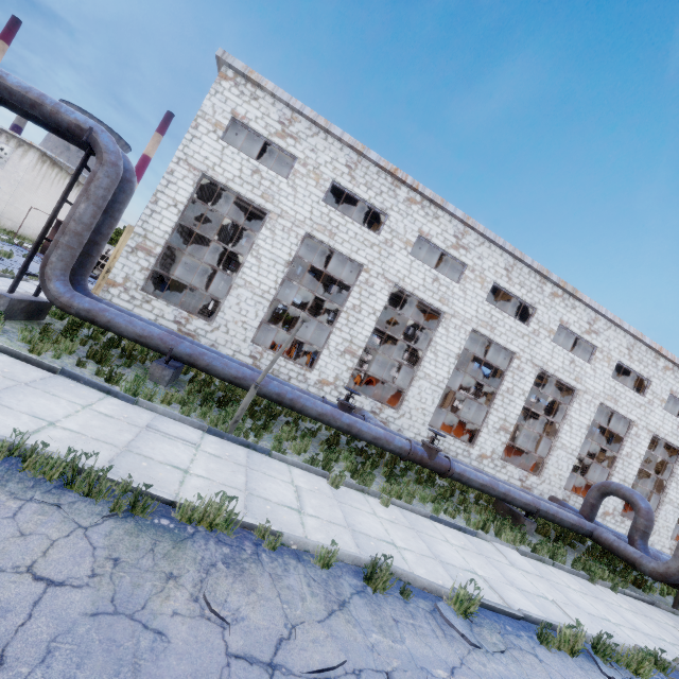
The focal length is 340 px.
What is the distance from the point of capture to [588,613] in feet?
24.9

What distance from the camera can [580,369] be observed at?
59.3 feet

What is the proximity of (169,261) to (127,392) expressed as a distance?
1200 centimetres

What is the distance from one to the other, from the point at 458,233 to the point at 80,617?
665 inches

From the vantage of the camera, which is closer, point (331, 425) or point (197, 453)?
point (197, 453)

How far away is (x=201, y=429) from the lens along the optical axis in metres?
7.30

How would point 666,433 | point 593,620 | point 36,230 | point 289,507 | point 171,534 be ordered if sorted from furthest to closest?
point 36,230, point 666,433, point 593,620, point 289,507, point 171,534

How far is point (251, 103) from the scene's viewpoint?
13430 mm

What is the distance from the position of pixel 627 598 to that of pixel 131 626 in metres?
14.0

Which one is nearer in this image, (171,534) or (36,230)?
(171,534)

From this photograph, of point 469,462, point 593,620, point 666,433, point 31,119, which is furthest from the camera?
point 666,433

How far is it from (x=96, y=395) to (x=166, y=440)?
182 cm

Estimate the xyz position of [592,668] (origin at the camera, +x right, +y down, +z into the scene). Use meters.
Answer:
(4.01, 5.22, 5.38)

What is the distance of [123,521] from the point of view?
3732 mm

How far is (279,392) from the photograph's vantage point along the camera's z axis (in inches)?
387

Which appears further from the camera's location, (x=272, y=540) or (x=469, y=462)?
(x=469, y=462)

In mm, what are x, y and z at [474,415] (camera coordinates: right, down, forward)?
(15078, 8456, 37844)

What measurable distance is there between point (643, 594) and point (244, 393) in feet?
51.4

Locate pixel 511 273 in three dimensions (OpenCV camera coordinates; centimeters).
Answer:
(850, -327, 1673)

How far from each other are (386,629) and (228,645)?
2.05 metres

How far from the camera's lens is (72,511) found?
351 centimetres

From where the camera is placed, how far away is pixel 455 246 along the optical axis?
15914 millimetres

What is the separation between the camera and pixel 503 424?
55.9ft
